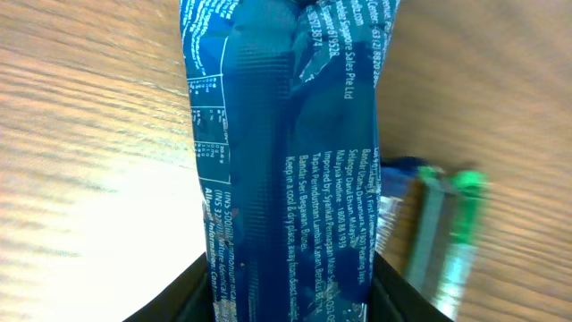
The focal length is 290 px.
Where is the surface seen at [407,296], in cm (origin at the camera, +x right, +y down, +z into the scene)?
(2.6, 2.9, 6.2)

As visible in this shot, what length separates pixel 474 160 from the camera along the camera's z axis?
0.17 meters

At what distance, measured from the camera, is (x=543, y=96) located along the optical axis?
0.17 metres

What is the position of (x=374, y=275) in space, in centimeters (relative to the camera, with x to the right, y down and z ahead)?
(2.2, 2.9, 7.3)

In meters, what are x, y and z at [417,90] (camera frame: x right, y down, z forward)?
(0.069, -0.037, 0.153)

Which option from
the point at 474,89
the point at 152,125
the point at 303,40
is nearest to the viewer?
the point at 303,40

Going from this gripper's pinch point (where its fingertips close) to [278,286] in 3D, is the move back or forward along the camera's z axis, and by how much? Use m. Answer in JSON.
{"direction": "back", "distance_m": 0.033}

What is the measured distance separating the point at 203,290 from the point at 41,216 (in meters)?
0.12

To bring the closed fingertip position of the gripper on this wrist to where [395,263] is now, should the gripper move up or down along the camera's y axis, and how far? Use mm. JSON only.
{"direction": "down", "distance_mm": 27}

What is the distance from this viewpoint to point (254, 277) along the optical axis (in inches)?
2.48

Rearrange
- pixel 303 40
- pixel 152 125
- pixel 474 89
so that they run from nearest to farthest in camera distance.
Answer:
pixel 303 40 < pixel 152 125 < pixel 474 89

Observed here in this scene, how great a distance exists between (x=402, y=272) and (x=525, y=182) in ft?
0.31

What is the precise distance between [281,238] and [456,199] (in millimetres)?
126

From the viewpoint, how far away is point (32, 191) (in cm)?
13.3

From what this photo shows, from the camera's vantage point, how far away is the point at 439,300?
0.16 metres

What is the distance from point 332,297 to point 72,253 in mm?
140

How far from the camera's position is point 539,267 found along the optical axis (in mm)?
193

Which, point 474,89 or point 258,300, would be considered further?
point 474,89

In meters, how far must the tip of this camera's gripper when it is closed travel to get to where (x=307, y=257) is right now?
0.04

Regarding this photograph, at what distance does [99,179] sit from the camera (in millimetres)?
137

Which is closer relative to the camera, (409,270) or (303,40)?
(303,40)

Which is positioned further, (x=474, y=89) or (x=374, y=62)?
(x=474, y=89)

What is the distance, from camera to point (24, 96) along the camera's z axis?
0.410 feet

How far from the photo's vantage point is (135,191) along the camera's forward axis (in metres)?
0.14

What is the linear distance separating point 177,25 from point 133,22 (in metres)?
0.02

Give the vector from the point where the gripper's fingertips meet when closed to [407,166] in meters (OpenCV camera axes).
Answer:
(0.060, -0.031, 0.050)

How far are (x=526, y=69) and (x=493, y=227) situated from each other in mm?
95
